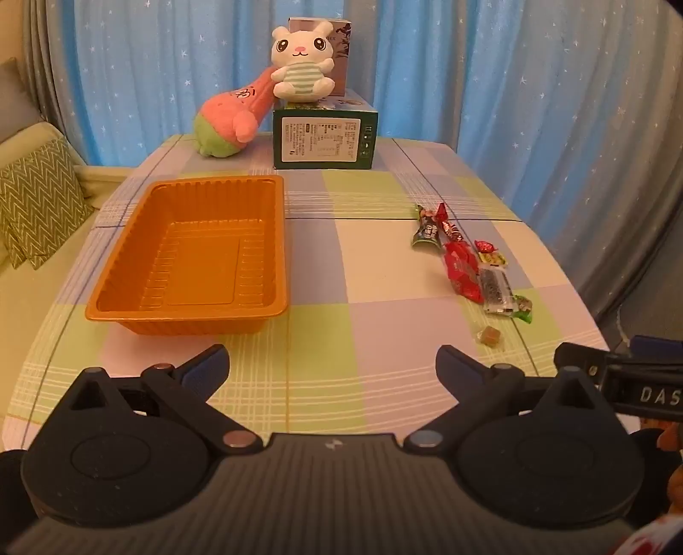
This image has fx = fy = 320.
| distance from camera to point (384, 311) (centimeters) | 37.6 |
| line length point (384, 311) to point (395, 185) (centimeters) | 32.3 |
| camera range to point (395, 185) (centimeters) | 60.7 |
| farthest of point (251, 241) and point (220, 396) | point (251, 241) |
| point (132, 337) observed depth (centimeters) | 31.0 |
| point (541, 128) depth (from camera) (centimeters) | 75.2 |
| point (211, 197) depth (from camera) (centimeters) | 45.7 |
| 3D dist point (132, 337) to point (220, 396) (centimeters) | 13.4 |
